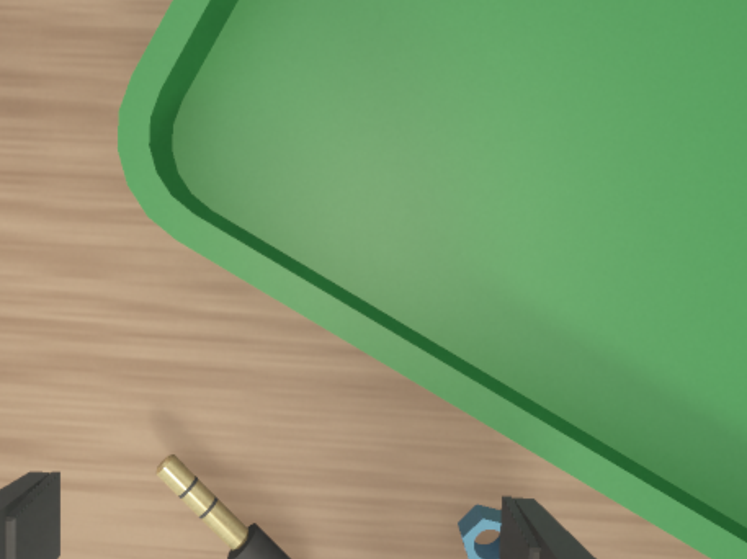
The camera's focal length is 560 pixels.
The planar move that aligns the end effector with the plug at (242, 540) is 0.5 in left and 1.1 in down.
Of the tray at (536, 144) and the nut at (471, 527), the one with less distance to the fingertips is the nut.
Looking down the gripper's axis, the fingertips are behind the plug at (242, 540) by 1.5 in.
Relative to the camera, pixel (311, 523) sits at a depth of 6.1 in.
